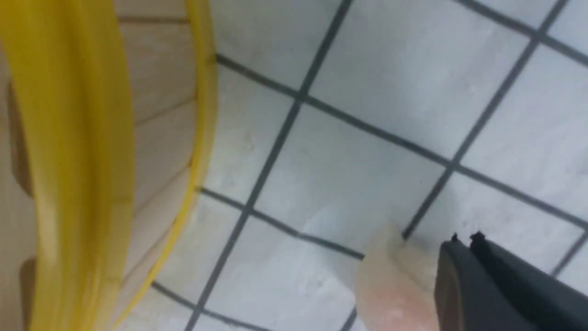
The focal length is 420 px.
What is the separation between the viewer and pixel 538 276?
0.10m

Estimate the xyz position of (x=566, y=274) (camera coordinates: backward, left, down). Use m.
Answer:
(-0.186, -0.120, 0.046)

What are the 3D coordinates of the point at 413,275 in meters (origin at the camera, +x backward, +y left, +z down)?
(-0.192, -0.054, 0.048)

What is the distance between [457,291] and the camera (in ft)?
0.32

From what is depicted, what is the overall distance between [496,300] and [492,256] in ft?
0.05

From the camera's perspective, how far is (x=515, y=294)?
97 millimetres

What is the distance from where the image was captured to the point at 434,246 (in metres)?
0.19

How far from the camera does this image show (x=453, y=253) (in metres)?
0.11

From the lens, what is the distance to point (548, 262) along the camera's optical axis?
0.18m

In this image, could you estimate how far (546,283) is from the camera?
0.10 m

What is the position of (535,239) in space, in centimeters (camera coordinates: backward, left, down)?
(-18.2, -10.4, 3.0)

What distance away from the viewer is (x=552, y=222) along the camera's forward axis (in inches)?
7.05

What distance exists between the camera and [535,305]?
0.09 metres
